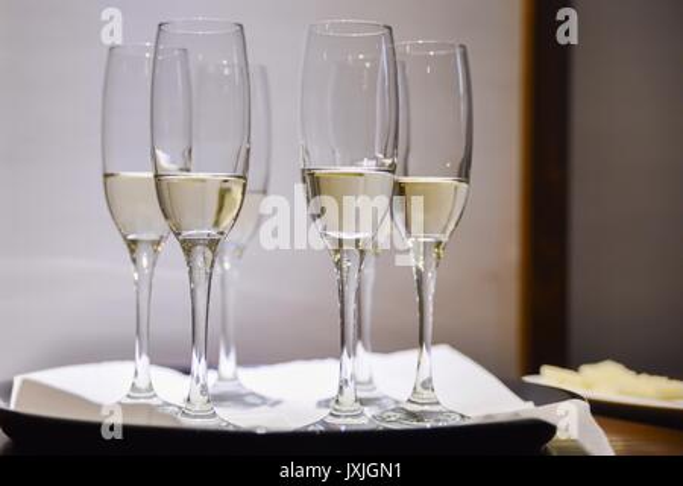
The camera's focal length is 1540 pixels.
Query: Is point (x=538, y=224) further away from the camera than the glass base near (x=419, y=416)?
Result: Yes.
Query: Depth reading at point (x=506, y=104), in cm?
Result: 123.4
Query: I'd like the distance from the camera to the glass stem near (x=199, y=324). In cm, please.
Result: 84.1
Query: Depth comparison between point (x=446, y=15) and the champagne flute near (x=349, y=166): which is farther?
Result: point (x=446, y=15)
